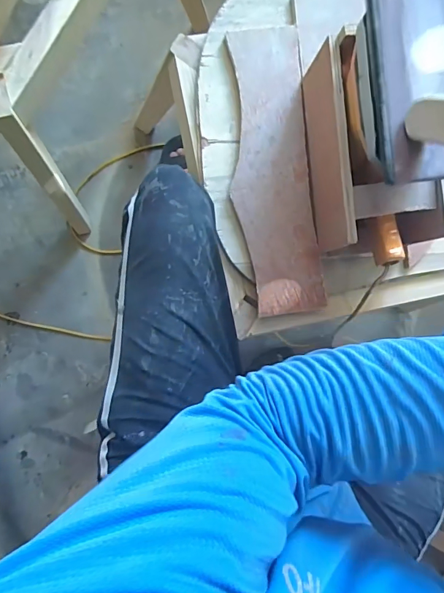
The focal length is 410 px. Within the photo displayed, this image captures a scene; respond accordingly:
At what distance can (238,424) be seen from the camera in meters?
0.233

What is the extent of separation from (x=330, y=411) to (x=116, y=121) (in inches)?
37.61

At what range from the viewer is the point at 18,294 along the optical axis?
950 millimetres

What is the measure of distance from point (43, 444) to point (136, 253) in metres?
0.701

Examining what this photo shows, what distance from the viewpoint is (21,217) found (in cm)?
98.0

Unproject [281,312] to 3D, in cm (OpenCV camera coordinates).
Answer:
(8.5, 2.3, 59.2)

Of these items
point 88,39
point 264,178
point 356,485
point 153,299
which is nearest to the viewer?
point 153,299

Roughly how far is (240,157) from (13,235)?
628mm

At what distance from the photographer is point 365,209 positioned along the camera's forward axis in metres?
0.513

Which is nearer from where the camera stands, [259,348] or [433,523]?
[433,523]

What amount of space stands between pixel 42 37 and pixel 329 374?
2.057 feet

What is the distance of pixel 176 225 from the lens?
17.72 inches

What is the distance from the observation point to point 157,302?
44.2cm

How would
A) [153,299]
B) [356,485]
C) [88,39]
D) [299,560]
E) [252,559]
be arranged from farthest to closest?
[88,39]
[356,485]
[153,299]
[299,560]
[252,559]

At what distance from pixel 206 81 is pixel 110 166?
0.453 metres

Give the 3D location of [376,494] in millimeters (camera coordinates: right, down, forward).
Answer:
(187, 239, 497)

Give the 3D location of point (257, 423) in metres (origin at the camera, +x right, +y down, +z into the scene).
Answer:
(0.020, 0.072, 0.233)

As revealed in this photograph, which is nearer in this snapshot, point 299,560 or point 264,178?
point 299,560

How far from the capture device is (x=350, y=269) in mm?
596

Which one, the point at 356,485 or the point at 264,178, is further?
the point at 264,178

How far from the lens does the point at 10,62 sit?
1.908ft

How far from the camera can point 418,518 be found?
0.511m

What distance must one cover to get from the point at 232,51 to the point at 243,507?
595 mm
